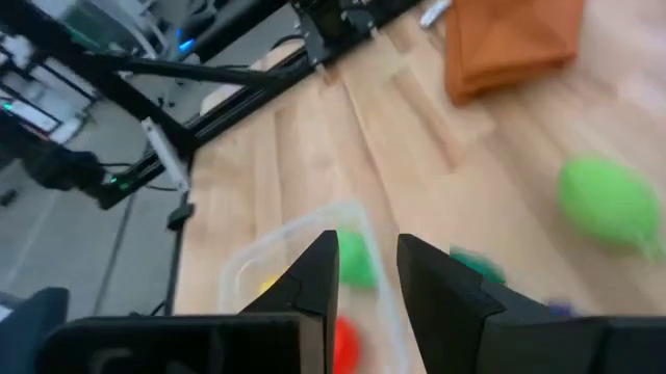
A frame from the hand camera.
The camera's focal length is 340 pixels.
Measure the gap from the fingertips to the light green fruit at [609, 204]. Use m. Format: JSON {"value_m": 0.215}
